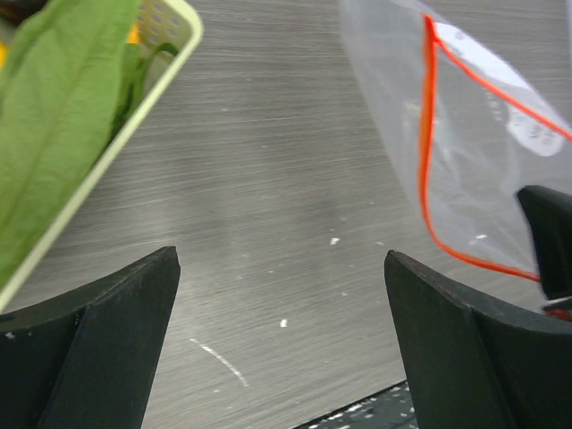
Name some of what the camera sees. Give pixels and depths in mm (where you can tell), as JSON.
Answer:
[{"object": "bag", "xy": [474, 152], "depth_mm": 492}, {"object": "basket", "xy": [143, 116]}]

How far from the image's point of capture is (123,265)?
312mm

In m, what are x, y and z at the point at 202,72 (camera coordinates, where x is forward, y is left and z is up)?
(0.342, 0.082, 0.141)

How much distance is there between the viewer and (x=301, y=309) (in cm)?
38.3

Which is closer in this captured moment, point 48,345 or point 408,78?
point 48,345

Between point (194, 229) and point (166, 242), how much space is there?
2.8 cm

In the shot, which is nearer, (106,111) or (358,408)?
(106,111)

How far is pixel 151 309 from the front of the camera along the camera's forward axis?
4.64 inches

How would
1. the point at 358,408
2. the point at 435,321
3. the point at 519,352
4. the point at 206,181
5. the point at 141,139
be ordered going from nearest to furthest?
1. the point at 519,352
2. the point at 435,321
3. the point at 141,139
4. the point at 206,181
5. the point at 358,408

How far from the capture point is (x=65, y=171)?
0.238m

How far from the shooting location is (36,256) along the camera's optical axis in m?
0.216

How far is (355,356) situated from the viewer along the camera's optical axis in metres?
0.410

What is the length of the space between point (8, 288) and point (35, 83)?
0.130 metres

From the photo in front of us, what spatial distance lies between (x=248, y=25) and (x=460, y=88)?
306 mm

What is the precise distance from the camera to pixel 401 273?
5.04 inches

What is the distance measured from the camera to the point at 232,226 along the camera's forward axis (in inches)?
13.90

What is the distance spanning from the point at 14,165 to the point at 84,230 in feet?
0.276

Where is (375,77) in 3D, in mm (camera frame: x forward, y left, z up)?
(426, -109, 170)
